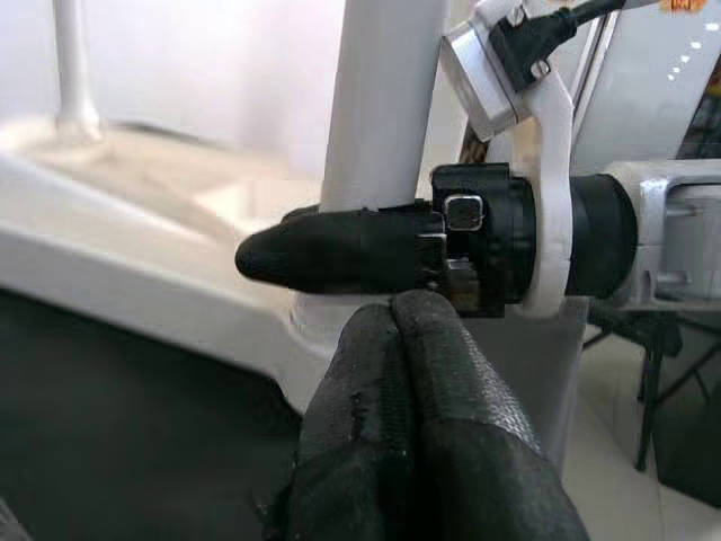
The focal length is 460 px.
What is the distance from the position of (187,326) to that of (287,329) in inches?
2.58

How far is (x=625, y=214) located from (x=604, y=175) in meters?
0.019

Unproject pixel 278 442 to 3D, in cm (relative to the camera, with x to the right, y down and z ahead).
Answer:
(-4.0, 8.0, 21.0)

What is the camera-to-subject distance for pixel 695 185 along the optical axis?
0.164 m

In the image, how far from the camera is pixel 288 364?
0.790 feet

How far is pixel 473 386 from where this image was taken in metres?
0.063

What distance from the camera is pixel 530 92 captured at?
0.515 feet

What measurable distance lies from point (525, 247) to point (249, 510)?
0.145 m

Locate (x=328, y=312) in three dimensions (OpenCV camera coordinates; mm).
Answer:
(-17, 21, 219)

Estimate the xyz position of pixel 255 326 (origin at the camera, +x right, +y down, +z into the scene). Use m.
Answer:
(-0.059, 0.030, 0.245)

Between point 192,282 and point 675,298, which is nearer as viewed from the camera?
point 675,298

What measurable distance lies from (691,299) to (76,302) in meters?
0.320

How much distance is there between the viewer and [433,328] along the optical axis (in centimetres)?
7.5

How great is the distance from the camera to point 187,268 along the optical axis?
0.858 ft

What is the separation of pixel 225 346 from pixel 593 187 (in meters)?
0.198

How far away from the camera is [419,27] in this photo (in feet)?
0.575

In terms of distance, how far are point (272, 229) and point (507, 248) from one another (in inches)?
4.04

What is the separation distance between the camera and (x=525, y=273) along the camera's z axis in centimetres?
16.9

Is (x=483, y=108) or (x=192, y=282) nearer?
(x=483, y=108)

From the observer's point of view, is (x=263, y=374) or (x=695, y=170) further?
(x=263, y=374)

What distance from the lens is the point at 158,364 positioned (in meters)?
0.247
